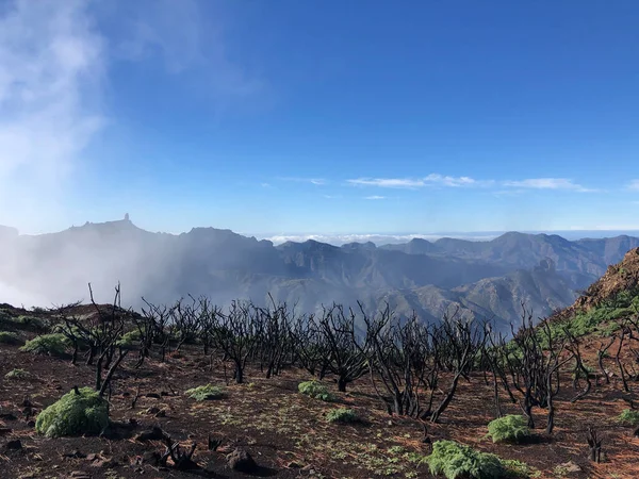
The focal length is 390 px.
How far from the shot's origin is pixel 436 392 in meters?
16.8

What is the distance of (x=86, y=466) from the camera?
269 inches

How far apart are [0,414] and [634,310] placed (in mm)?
36253

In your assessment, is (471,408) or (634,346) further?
(634,346)

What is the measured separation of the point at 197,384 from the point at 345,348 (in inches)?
315

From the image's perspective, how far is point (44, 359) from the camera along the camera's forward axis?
1791 cm

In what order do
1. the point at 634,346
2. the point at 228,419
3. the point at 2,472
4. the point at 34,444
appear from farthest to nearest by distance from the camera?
1. the point at 634,346
2. the point at 228,419
3. the point at 34,444
4. the point at 2,472

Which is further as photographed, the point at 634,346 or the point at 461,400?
the point at 634,346

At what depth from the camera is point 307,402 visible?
13023 mm

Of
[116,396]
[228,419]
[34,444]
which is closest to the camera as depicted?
[34,444]

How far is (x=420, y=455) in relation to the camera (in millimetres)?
8625

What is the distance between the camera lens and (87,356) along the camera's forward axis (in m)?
19.2

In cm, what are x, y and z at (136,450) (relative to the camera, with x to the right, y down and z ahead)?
(-360, 417, 765)

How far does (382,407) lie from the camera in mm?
13469

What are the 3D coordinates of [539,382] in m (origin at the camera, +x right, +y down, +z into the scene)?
(7.15, 4.66, 12.62)

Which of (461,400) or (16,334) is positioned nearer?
(461,400)

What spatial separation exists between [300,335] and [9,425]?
17.9 meters

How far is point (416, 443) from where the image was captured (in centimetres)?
951

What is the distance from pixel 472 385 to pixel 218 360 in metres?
14.1

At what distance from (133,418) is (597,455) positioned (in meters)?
10.6

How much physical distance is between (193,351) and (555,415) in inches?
845

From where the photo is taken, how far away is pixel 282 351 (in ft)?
69.1

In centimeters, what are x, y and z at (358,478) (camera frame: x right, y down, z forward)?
(74, 454, 737)
